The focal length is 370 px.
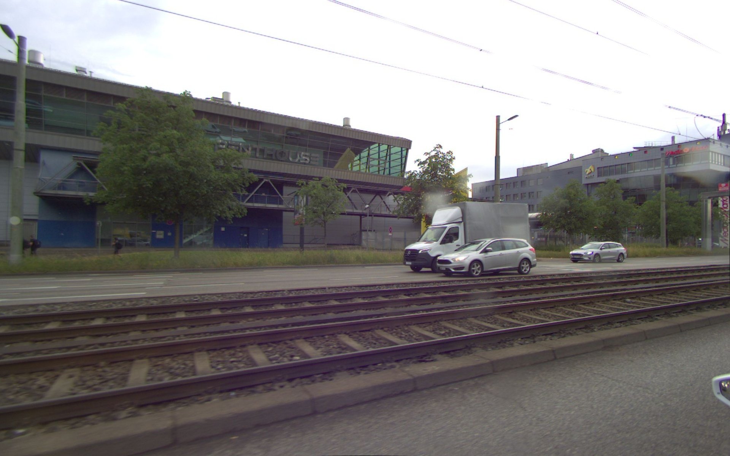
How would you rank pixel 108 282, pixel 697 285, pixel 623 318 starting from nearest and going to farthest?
pixel 623 318
pixel 697 285
pixel 108 282

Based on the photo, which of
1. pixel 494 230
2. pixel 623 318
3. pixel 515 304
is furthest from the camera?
pixel 494 230

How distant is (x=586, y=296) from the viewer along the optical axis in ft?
29.0

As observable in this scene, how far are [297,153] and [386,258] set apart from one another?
82.4ft

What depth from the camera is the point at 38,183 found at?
111 feet

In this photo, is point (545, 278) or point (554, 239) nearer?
point (545, 278)

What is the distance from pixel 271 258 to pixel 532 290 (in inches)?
663

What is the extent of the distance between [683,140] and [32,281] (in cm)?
10203

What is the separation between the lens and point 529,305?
772 cm

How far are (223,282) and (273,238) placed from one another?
33890 millimetres

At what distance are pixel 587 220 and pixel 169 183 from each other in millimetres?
37283

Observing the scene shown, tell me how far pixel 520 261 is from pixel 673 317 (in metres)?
9.47

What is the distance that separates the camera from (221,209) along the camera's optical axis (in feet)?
73.6

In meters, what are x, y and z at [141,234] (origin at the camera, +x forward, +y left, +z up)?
(38.00, 23.01, -0.34)

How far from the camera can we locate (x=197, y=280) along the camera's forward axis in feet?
41.4

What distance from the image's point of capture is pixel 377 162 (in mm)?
52428

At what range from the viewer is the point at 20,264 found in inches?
750

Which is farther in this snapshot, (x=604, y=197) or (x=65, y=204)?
(x=604, y=197)

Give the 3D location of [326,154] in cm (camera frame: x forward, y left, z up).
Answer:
(4813, 528, 941)

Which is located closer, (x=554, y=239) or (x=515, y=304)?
(x=515, y=304)

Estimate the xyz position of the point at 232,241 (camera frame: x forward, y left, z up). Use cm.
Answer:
(4266, 1539, -114)

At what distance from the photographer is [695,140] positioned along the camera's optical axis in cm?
7545

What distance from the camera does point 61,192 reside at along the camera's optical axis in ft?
105
